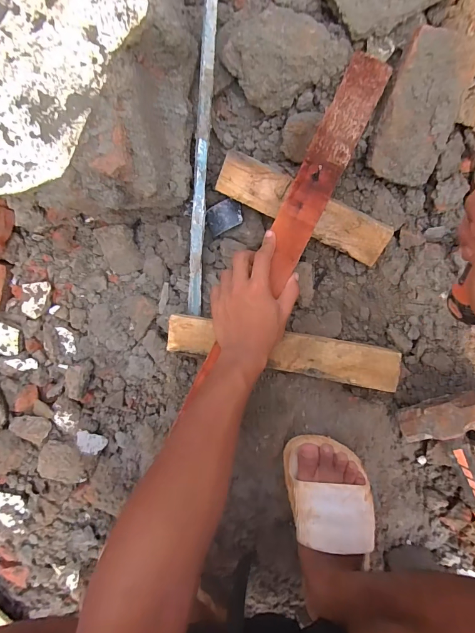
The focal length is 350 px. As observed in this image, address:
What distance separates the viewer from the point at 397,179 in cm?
46.8

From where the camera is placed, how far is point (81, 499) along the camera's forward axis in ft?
2.08

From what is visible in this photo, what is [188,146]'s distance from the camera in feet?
1.62

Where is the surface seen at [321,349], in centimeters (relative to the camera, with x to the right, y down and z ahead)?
(11.7, 4.5, 48.7)

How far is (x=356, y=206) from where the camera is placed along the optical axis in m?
0.52

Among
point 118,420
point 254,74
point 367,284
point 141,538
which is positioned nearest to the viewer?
point 141,538

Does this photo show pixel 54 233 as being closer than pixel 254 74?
No

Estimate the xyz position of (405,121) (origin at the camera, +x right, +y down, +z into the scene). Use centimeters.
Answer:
(20.8, -24.1, 43.6)

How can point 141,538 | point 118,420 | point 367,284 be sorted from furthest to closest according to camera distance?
point 118,420 → point 367,284 → point 141,538

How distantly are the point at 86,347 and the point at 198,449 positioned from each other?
35.0cm

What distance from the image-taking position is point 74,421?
60.1cm

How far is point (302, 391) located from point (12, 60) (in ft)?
1.85

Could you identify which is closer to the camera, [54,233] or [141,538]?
[141,538]

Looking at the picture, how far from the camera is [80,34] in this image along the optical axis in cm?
40.2

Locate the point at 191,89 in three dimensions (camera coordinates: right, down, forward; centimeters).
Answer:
(-6.4, -31.8, 49.5)

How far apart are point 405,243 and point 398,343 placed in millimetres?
144

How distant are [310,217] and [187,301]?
231mm

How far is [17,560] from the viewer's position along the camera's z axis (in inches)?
25.76

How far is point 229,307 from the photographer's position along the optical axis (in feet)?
1.42

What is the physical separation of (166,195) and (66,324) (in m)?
0.29

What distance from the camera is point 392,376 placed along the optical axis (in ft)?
1.57

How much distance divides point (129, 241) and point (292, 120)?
0.29 metres

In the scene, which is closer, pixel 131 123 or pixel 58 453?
pixel 131 123
